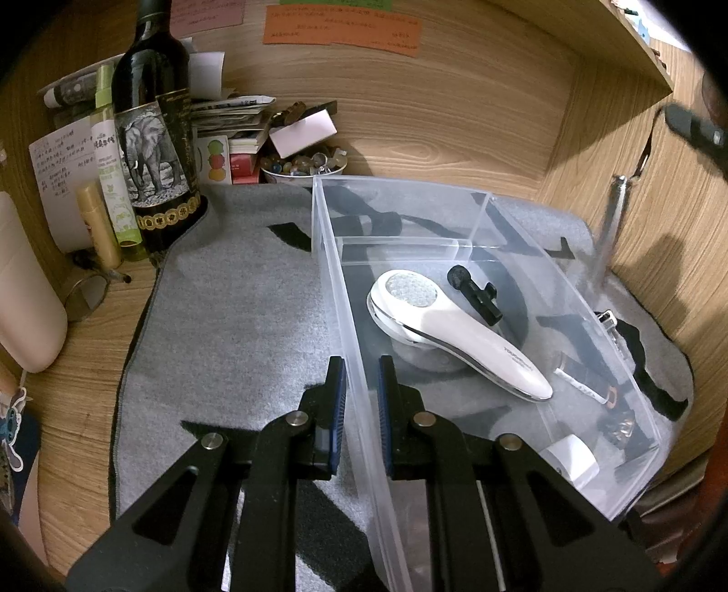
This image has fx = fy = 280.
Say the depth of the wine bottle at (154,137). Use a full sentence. In this image, the depth of the wine bottle at (154,137) is roughly 0.139 m.
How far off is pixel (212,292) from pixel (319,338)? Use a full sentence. The 3D distance between pixel (319,338) and pixel (212,292) comes to 0.097 m.
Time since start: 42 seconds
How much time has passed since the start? 42 seconds have passed since the start.
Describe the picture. A black gripper is at the edge of a clear plastic bin holding a white handheld device and other small items, on a grey mat in a cluttered wooden desk nook.
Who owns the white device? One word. Unknown
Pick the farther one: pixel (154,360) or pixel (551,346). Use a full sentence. Of pixel (154,360) and pixel (551,346), the camera is farther from pixel (551,346).
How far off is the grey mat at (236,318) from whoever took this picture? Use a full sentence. Measured from the camera, the grey mat at (236,318) is 0.187 m away.
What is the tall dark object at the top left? A wine bottle
